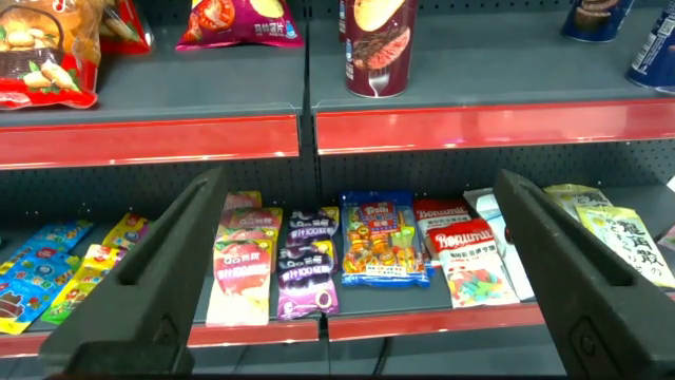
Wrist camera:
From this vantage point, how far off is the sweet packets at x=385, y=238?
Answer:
690 millimeters
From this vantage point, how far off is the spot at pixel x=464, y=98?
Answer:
326 millimeters
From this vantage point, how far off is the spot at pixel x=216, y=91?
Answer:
354 millimeters
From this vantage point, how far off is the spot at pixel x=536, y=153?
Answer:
767 millimeters
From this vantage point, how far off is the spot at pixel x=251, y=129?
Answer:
322 millimeters
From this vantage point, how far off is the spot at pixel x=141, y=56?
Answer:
447 millimeters
